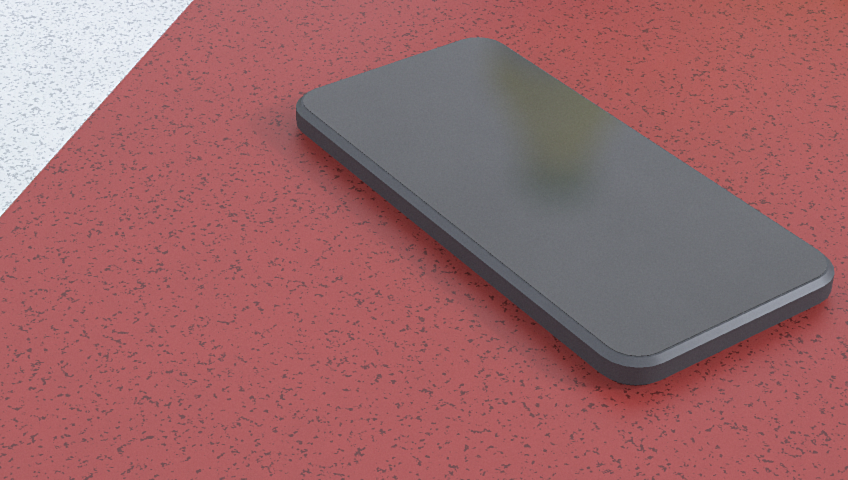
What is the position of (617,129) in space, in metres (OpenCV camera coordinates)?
(0.052, -0.030, 0.472)

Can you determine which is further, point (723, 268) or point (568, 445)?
point (723, 268)

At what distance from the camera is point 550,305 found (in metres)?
0.41

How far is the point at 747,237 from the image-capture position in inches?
16.99

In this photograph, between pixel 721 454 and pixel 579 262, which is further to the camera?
pixel 579 262

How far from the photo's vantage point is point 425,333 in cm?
41.2

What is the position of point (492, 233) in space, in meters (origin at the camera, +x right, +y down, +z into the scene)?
(0.017, -0.002, 0.431)

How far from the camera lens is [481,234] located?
43.1 cm

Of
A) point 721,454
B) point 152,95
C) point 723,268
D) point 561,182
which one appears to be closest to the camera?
point 721,454

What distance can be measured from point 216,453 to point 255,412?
1.5 centimetres

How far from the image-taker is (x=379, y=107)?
48.0 cm

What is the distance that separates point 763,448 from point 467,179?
11.2 centimetres

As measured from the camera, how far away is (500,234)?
1.414 ft

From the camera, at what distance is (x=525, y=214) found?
438 mm

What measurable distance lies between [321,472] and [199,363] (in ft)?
0.15

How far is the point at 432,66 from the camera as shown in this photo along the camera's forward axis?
499 millimetres

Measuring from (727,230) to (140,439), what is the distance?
0.15m
